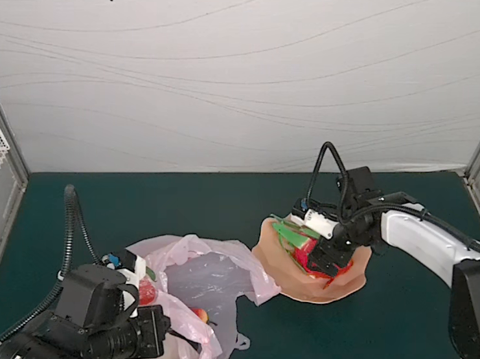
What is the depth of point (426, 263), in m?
0.650
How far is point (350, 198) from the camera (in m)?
0.822
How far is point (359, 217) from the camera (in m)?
0.751
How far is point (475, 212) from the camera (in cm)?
118.1
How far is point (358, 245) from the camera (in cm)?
88.6
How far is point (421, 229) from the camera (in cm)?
66.5
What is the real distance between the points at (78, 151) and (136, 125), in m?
0.185
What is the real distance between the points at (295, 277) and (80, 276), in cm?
59.4
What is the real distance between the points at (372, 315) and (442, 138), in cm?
51.3
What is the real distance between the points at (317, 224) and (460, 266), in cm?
36.9
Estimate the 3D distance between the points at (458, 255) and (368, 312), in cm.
43.9
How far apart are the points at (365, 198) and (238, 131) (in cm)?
45.0
